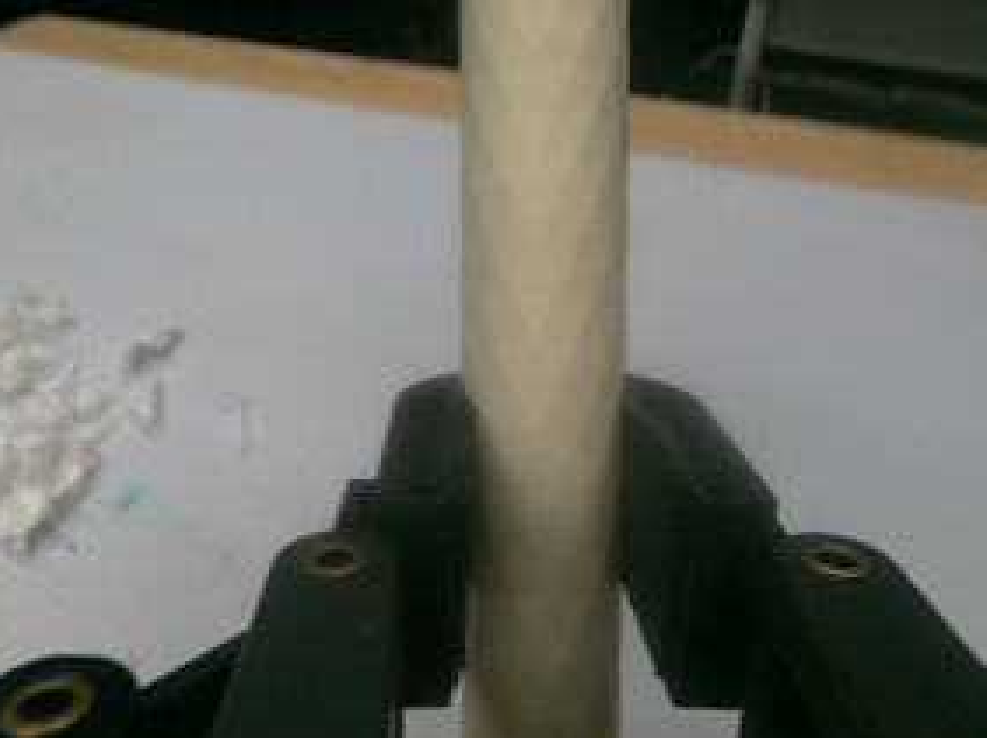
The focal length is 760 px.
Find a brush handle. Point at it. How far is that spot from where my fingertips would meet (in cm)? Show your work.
Where the fingertips would meet: pixel (538, 463), depth ≈ 11.2 cm
Brush handle: pixel (544, 316), depth ≈ 9.0 cm
Forward = object depth - fingertip depth = 9.0 - 11.2 = -2.2 cm
Right of the fingertips ≈ -0.1 cm
Down from the fingertips ≈ -1.9 cm
Straight-line distance = √(forward² + right² + down²) = √((-2.2)² + (-0.1)² + (-1.9)²) = 2.9 cm
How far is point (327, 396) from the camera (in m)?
0.28
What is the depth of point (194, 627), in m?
0.21
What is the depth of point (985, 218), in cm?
32.0
